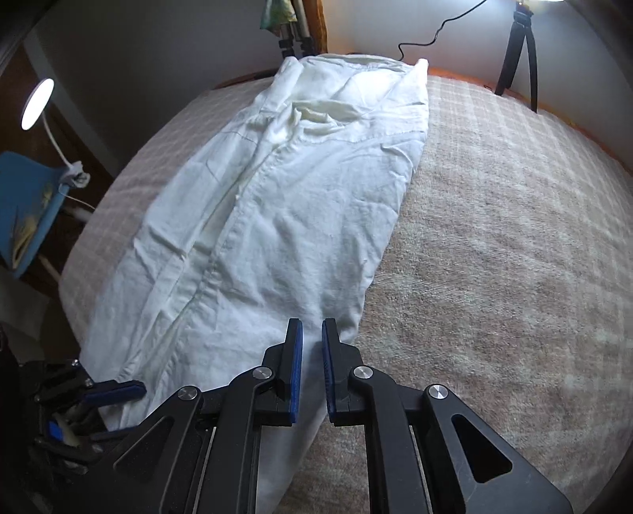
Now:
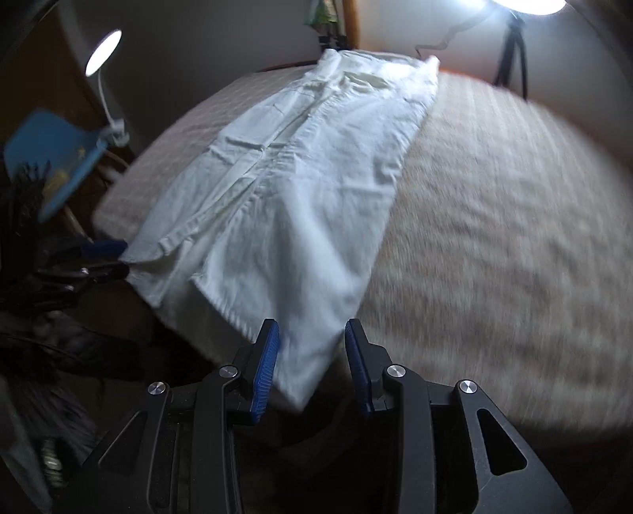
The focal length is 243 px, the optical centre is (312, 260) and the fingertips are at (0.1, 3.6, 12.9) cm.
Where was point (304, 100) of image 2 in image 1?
[244, 150]
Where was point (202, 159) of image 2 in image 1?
[127, 262]
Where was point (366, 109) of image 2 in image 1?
[321, 171]
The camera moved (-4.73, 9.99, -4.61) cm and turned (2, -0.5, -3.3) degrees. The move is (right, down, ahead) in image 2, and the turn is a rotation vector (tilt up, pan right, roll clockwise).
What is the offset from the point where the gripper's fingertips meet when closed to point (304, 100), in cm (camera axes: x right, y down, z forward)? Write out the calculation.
In image 1: (244, 150)
Lens distortion: too large to triangulate
Estimated depth ≈ 25.1 cm
Right of the camera ≈ -1.0 cm
Down from the camera ≈ -19.7 cm
Offset = (right, down, depth) − fingertips = (-1.0, -19.7, 25.1) − (0.1, 3.6, 12.9) = (-1.1, -23.3, 12.2) cm
Between the fingers? no
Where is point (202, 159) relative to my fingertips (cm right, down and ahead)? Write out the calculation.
In image 1: (127, 262)
Lens distortion: too large to triangulate
Estimated depth ≈ 21.8 cm
Right of the camera ≈ -11.4 cm
Down from the camera ≈ -10.5 cm
Offset = (right, down, depth) − fingertips = (-11.4, -10.5, 21.8) − (0.1, 3.6, 12.9) = (-11.5, -14.1, 8.9) cm
Between the fingers? no
